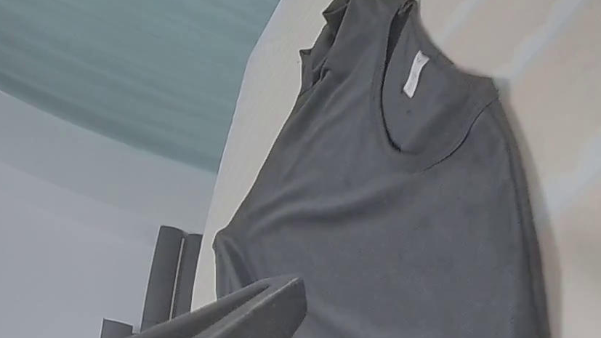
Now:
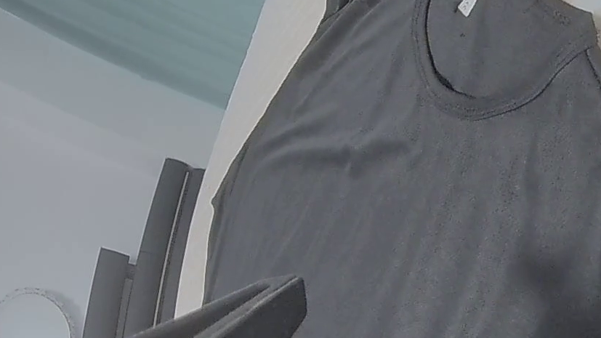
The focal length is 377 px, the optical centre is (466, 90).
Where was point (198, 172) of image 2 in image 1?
[194, 238]
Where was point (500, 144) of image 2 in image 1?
[438, 196]
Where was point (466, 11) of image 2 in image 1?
[410, 92]
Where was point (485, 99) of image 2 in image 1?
[427, 162]
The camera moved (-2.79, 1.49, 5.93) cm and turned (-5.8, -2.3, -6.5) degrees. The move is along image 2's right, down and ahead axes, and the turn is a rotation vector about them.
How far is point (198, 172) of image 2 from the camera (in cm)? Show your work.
Same point in image 1: (194, 238)
Lens distortion: too large to triangulate
Estimated depth ≈ 206.0 cm
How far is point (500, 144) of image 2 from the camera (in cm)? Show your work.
Same point in image 1: (438, 196)
Lens distortion: small
With the camera's turn undone = (438, 196) rotated by (5.8, 2.3, 6.5) degrees = (444, 153)
Shift in x = 444 − 500 = -56 px
Pixels from centre = 444 − 466 = -22 px
Depth = (focal length × move right − pixels from centre × move ahead) ÷ shift = (377 × (-2.79) − (-22) × 5.93) ÷ (-56) = (-1051.83 − (-130.46)) ÷ (-56) = -921.37 ÷ (-56) = 16.5 cm
